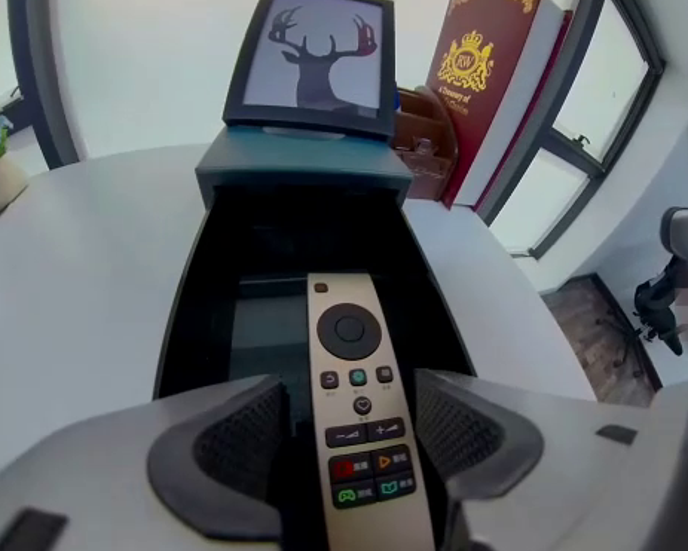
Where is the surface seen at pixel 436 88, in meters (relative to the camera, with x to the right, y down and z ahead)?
(0.124, -0.255, 0.236)

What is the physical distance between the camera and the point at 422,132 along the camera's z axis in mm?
228

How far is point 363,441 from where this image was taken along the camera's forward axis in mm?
92

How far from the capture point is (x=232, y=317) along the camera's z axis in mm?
141

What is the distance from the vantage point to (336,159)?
0.14m

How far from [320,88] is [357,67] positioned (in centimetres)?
4.5

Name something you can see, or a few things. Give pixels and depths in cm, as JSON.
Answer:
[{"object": "pale gold remote control", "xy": [361, 424], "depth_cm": 9.7}, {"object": "upright red book", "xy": [485, 80], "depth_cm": 16.3}, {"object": "black drawer", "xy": [190, 321], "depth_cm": 9.3}]

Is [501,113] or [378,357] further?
[501,113]

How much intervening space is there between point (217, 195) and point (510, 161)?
1.06 metres

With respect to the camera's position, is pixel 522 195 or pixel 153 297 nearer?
pixel 153 297

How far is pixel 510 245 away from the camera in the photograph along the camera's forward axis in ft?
4.21

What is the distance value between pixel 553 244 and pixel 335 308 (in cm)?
174.9

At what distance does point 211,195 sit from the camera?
12.7 cm

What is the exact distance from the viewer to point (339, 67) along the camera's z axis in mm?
163

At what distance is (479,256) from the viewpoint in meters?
0.21

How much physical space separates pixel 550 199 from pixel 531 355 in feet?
4.86

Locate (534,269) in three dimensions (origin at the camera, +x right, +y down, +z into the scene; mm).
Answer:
(1379, -33, 1332)

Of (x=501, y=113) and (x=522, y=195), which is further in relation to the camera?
(x=522, y=195)
